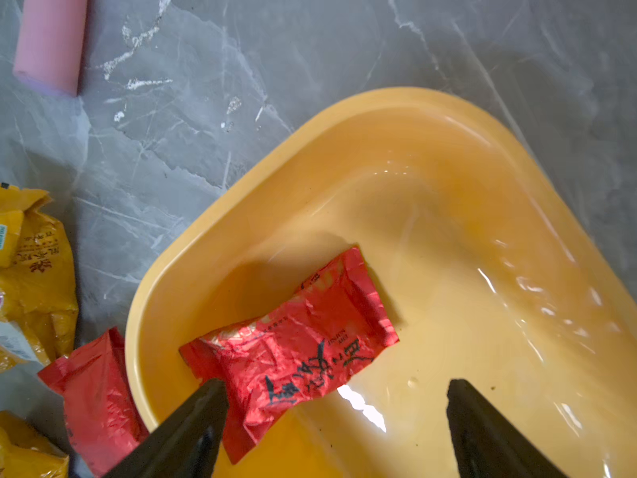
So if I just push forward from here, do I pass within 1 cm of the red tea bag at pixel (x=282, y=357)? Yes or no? no
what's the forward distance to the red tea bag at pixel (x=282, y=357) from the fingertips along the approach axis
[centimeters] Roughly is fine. about 2 cm
